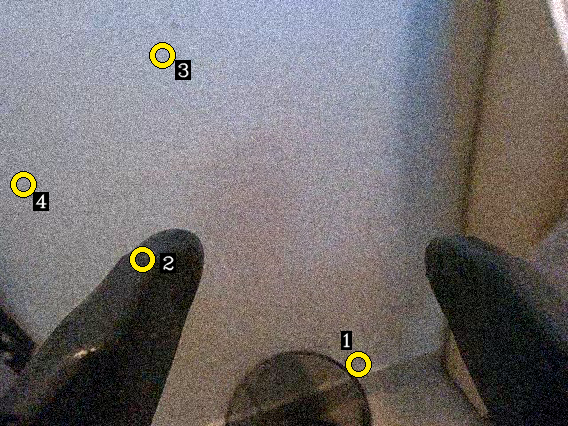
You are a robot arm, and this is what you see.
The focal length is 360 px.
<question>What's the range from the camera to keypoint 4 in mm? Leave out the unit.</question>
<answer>396</answer>
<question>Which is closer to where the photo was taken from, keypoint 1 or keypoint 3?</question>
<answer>keypoint 3</answer>
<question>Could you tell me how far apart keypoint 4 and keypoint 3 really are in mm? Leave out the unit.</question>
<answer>210</answer>
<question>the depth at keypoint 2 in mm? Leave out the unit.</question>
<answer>79</answer>
